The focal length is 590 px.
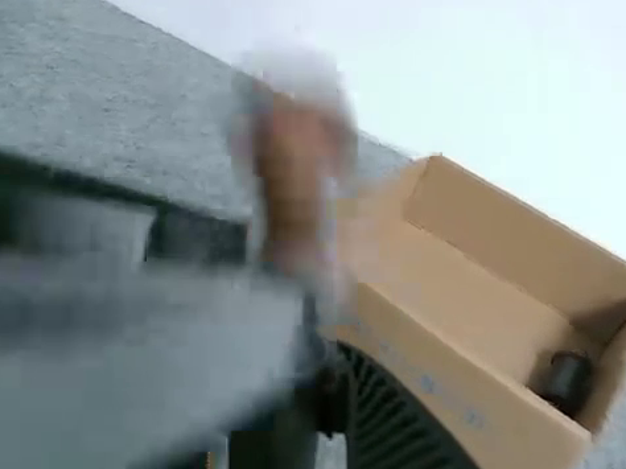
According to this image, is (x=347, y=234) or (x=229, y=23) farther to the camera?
(x=229, y=23)

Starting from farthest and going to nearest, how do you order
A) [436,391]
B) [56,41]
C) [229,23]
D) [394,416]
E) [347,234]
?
[229,23]
[56,41]
[347,234]
[436,391]
[394,416]

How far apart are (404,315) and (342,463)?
2.53 inches

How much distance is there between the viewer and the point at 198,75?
506mm

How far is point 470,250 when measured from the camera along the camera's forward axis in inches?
14.95

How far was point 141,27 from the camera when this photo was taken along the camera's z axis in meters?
0.563

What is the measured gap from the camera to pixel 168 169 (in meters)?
0.378

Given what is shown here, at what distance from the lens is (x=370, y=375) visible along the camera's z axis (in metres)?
0.114

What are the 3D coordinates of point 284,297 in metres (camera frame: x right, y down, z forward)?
(-0.004, 0.010, 0.094)

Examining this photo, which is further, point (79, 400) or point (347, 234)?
point (347, 234)

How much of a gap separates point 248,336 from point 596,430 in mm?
192

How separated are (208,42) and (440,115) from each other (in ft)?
0.754

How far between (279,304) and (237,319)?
0.036ft

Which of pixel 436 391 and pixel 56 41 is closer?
pixel 436 391

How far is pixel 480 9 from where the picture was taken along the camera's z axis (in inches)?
16.42

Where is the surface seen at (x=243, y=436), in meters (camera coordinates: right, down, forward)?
(-0.013, 0.039, 0.114)

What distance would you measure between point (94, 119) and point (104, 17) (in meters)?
0.203

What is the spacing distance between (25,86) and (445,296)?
318 mm

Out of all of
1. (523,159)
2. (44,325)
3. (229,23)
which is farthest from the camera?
(229,23)

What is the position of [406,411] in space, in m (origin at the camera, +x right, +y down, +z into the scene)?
(0.016, 0.030, 0.101)

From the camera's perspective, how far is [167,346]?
0.236 feet

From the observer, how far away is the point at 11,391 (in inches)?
2.24

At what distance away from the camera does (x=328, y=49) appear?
1.606 feet
